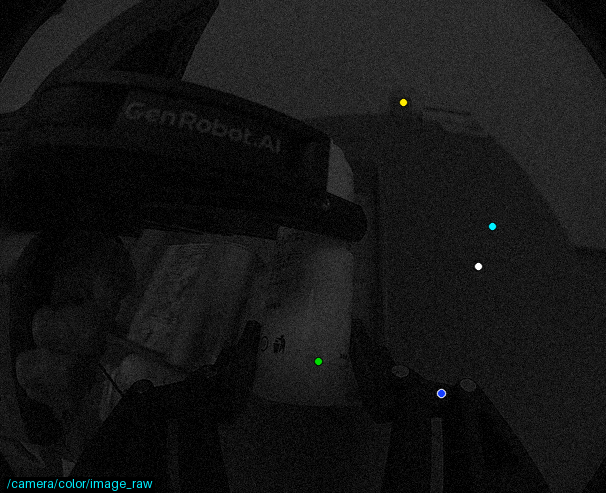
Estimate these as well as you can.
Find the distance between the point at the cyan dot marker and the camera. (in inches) Around 11.3 inches
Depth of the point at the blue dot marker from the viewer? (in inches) Around 2.4 inches
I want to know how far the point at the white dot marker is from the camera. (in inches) Around 10.0 inches
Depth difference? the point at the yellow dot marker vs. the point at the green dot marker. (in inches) Around 21.1 inches
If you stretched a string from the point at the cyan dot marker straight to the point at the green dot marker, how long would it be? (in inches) Around 14.4 inches
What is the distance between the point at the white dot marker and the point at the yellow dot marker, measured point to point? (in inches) Around 24.8 inches
